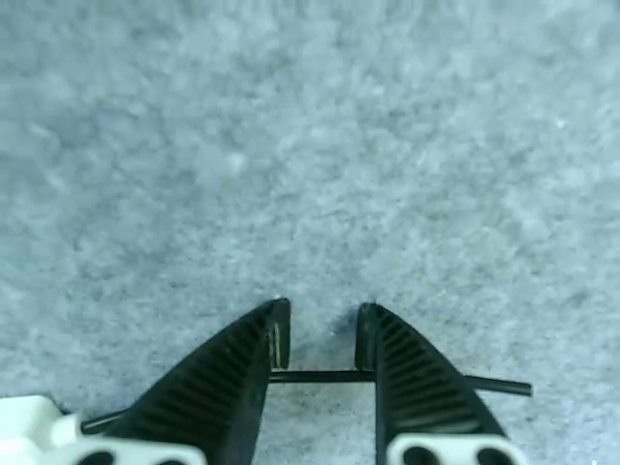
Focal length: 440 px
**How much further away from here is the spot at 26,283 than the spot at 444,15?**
About 31 millimeters.

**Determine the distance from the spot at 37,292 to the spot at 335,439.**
About 105 millimeters.

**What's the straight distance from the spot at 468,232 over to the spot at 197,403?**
About 72 millimeters.

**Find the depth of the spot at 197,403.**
About 86 millimeters.

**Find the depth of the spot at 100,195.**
About 99 millimeters.

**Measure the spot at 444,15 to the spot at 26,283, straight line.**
About 116 millimeters.

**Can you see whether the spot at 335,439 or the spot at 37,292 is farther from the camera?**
The spot at 335,439.

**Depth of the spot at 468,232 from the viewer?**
About 108 millimeters.

